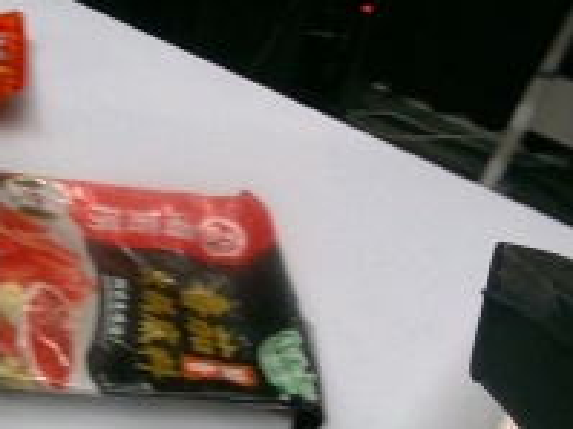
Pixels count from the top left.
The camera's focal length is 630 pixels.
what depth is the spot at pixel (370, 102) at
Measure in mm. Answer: 2314 mm
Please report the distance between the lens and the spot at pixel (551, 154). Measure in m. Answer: 2.156 m
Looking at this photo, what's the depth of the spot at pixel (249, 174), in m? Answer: 0.450 m
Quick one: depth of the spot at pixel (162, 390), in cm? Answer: 24.6 cm
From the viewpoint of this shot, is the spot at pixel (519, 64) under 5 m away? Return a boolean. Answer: True
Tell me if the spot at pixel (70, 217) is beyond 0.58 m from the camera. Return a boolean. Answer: False
